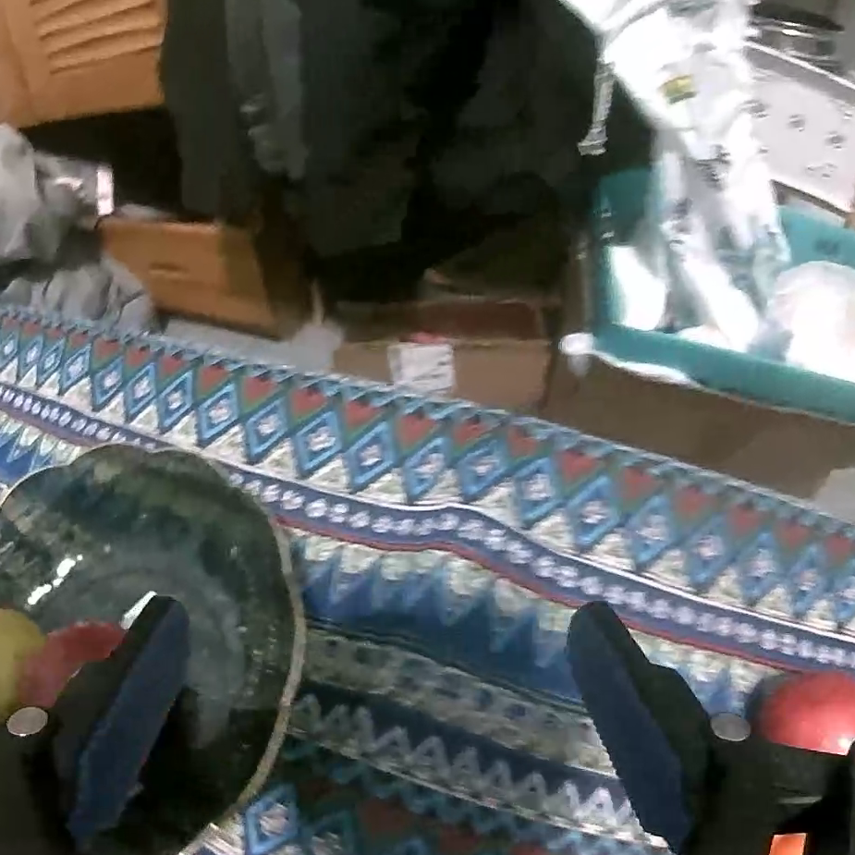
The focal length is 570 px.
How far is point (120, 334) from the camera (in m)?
0.413
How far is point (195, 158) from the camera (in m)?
0.557
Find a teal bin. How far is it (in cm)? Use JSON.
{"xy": [624, 197], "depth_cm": 49.8}
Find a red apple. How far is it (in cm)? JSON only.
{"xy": [69, 647], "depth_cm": 22.2}
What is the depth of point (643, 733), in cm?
7.6
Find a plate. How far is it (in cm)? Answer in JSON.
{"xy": [85, 539], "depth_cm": 33.3}
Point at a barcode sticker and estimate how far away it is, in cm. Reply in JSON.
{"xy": [424, 368], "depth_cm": 69.6}
